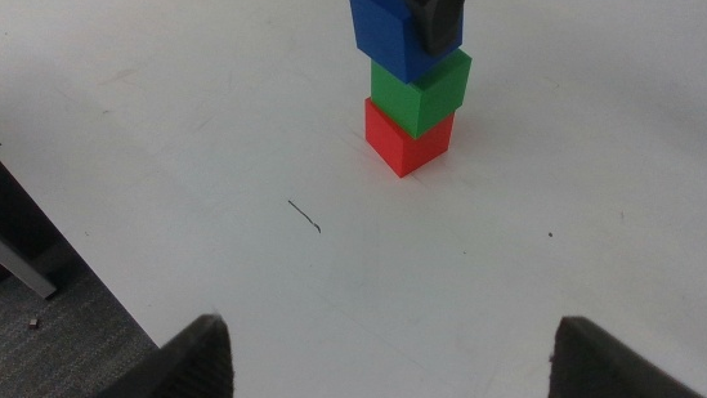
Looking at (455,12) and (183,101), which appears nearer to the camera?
(455,12)

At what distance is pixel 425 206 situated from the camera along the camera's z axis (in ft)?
1.510

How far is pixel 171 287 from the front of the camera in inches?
16.95

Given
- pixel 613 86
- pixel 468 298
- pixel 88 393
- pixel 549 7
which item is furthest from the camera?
pixel 88 393

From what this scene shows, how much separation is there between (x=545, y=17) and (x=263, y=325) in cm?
39.0

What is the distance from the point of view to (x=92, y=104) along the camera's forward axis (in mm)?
519

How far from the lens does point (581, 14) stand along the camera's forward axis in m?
0.560

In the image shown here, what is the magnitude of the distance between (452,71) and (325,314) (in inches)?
7.55

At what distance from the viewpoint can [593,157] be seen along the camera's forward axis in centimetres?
48.0

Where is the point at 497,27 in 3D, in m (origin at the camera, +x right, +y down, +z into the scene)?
(0.137, -0.163, 0.554)

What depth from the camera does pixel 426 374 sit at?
395mm

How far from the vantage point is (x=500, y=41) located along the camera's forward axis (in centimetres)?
54.5

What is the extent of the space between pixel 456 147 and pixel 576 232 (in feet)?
0.383

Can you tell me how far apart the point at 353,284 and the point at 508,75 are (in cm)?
24.3

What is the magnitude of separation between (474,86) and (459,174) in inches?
3.70

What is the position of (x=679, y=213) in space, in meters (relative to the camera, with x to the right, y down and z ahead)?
(0.254, 0.011, 0.452)

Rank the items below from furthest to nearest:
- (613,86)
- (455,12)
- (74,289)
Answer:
1. (74,289)
2. (613,86)
3. (455,12)

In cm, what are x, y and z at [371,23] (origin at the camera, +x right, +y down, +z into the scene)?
(1.1, -10.7, 35.7)

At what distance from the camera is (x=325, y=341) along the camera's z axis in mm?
408

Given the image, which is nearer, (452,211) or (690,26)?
(452,211)

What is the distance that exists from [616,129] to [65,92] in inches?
19.01

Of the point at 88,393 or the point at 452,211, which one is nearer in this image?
the point at 452,211

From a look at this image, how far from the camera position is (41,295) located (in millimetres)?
1292
